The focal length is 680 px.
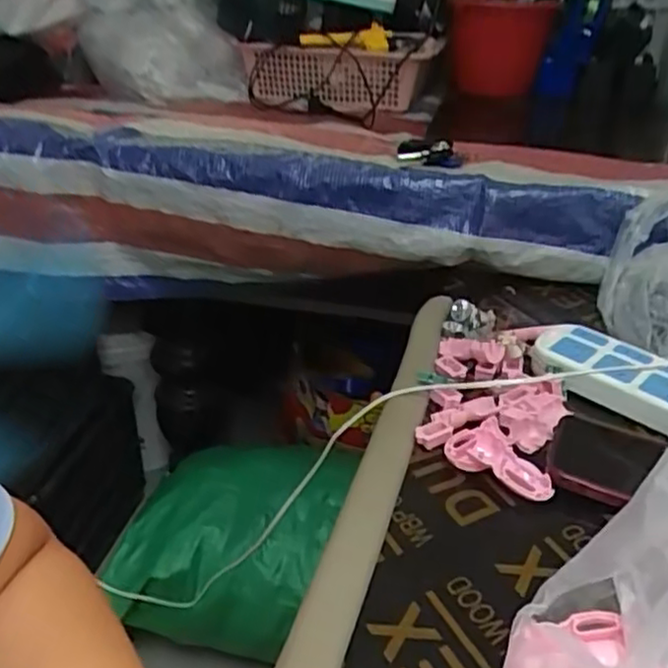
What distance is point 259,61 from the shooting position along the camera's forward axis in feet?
3.591

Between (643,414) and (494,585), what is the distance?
22.2 cm

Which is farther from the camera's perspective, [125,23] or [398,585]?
[125,23]

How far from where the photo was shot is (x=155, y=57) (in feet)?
3.584

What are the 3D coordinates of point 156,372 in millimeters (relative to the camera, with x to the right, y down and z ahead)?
(-332, 73, 1261)

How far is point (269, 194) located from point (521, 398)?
37.5 centimetres

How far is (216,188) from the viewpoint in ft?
2.610

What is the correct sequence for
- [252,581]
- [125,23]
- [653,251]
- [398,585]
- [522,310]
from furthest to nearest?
[125,23] > [252,581] > [522,310] > [653,251] > [398,585]

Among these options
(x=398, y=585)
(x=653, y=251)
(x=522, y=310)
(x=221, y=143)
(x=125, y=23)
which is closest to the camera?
(x=398, y=585)

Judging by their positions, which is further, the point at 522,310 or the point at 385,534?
the point at 522,310

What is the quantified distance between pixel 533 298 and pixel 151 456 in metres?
0.957

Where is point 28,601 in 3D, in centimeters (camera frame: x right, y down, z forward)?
(-14.2, 12.4, 31.3)

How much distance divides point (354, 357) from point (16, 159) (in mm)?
679

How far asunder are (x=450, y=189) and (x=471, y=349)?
209 mm

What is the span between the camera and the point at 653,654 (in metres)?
0.338

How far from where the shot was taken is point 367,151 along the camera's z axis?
80.6 centimetres

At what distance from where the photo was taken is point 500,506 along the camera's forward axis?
495 millimetres

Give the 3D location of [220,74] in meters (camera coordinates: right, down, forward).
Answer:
(-0.190, -0.434, 1.129)

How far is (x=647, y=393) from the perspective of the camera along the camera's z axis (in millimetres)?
569

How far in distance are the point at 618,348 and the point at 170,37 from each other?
86.2 cm

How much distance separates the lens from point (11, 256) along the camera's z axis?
90.5cm

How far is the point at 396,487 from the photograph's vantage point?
1.625 feet

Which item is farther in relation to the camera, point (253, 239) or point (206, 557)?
point (206, 557)
